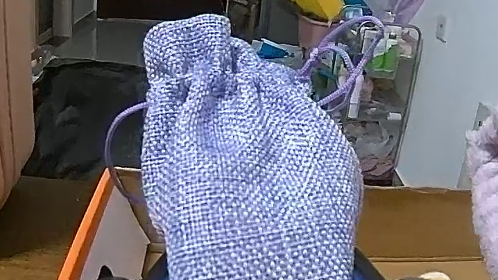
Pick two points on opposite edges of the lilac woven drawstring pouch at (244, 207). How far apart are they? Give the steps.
Actual size: about 5.7 cm
Endpoints: (149, 212), (360, 202)
Size in the image = sqrt((360 - 149)^2 + (212 - 202)^2) = 211 px
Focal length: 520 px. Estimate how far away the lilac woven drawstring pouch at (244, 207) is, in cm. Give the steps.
Distance = focal length * actual size / size in the image = 520 * 5.7 / 211 = 14.0 cm
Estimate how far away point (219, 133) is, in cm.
14.6
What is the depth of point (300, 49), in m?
2.692
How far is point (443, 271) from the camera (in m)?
0.390
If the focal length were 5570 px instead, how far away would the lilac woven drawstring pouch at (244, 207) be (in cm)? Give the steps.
Distance = focal length * actual size / size in the image = 5570 * 5.7 / 211 = 150.5 cm
